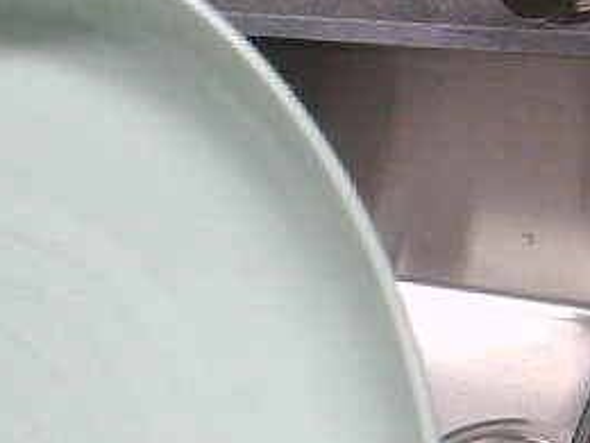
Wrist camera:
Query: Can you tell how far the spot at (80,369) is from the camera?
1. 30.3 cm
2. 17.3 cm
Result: 2. 17.3 cm
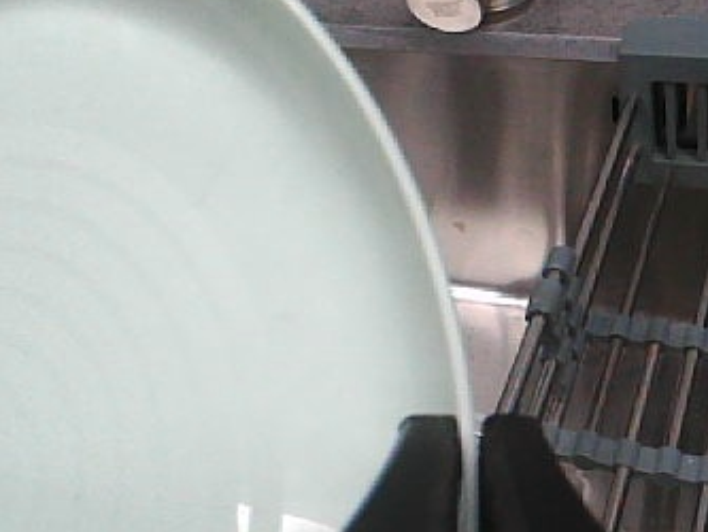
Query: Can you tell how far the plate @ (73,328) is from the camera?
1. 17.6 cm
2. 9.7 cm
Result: 1. 17.6 cm
